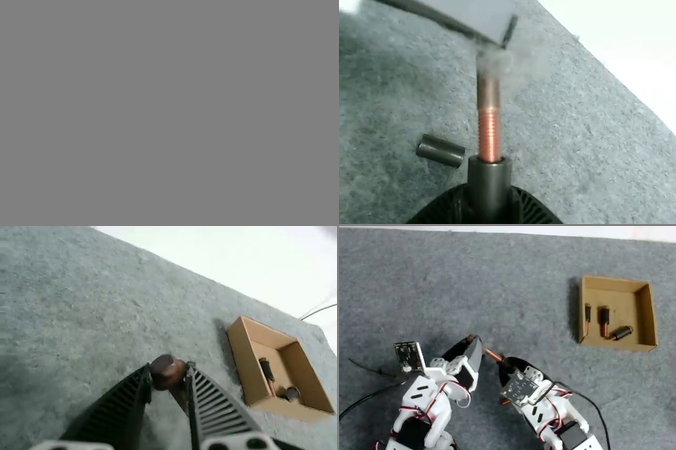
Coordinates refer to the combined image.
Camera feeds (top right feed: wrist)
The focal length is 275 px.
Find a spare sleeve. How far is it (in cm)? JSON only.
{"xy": [441, 150], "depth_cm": 20.3}
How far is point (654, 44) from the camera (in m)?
0.401
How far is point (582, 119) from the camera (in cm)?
33.3
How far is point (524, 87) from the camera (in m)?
0.319
